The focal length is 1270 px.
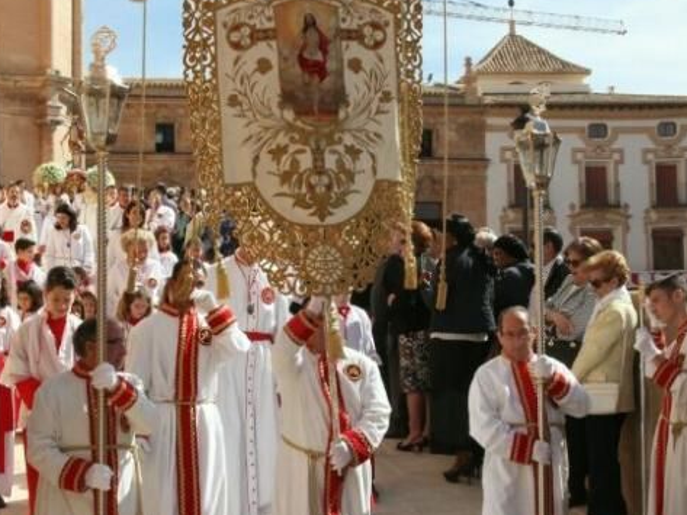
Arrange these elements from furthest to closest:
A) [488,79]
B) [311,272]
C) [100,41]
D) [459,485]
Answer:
[488,79]
[459,485]
[100,41]
[311,272]

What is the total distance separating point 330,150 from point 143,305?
1.73 metres

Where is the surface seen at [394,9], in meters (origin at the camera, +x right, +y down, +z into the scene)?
(0.30, -1.47, 7.56)

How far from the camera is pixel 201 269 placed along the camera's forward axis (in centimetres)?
861

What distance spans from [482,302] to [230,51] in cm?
381

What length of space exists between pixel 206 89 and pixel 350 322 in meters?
2.43

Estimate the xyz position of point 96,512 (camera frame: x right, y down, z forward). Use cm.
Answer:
(-117, 121, 597)

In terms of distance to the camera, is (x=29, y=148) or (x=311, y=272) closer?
(x=311, y=272)

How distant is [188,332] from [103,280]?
1989 millimetres

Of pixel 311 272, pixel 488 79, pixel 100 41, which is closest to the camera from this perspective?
pixel 311 272

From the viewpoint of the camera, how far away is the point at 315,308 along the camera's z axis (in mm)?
7054

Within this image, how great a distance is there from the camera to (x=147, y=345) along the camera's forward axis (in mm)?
7755

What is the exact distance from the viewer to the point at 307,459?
6.86m

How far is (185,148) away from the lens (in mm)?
45840

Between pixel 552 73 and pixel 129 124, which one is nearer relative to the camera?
pixel 129 124

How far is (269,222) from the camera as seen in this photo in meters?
7.21

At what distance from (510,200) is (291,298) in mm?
39628

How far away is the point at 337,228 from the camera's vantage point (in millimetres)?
7188

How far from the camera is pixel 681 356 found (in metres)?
7.04

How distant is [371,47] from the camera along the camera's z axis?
294 inches

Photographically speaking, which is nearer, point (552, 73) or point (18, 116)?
point (18, 116)

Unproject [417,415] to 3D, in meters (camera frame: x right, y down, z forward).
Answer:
(0.67, 1.43, 11.51)

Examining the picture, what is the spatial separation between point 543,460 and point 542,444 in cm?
9
